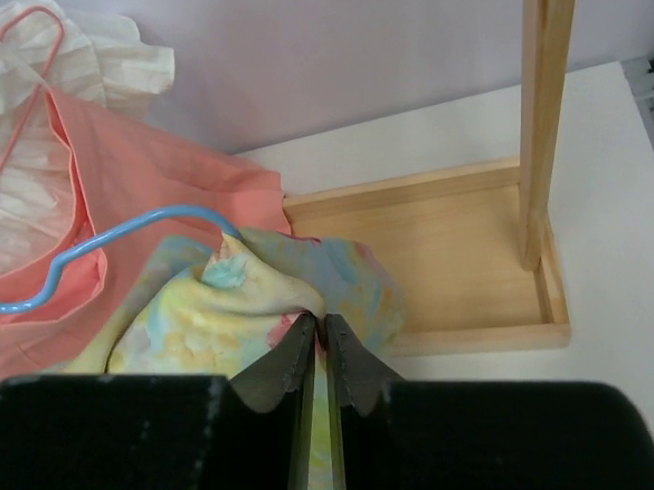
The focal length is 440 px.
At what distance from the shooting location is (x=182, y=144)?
60.7 centimetres

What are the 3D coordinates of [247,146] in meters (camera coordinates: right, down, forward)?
(-0.147, -0.179, 0.808)

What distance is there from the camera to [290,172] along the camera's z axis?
2.476ft

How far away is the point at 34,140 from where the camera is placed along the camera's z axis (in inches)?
16.85

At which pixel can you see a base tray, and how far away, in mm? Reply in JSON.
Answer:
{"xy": [429, 241], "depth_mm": 608}

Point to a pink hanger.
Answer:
(59, 41)

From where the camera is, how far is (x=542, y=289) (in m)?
0.507

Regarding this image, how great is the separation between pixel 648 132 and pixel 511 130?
0.168 meters

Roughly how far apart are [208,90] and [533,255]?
0.523 m

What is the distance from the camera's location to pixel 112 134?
1.613 ft

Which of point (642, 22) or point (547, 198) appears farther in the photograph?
point (642, 22)

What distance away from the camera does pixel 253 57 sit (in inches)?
24.68

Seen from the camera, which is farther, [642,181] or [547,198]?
[642,181]

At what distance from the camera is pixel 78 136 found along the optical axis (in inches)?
17.49

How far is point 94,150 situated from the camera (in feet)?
1.512

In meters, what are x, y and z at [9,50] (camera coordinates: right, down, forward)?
(-0.297, -0.182, 0.405)

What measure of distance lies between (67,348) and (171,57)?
0.360 metres

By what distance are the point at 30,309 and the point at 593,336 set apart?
59.4 cm

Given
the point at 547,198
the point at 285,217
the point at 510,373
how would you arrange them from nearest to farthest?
the point at 547,198 → the point at 510,373 → the point at 285,217
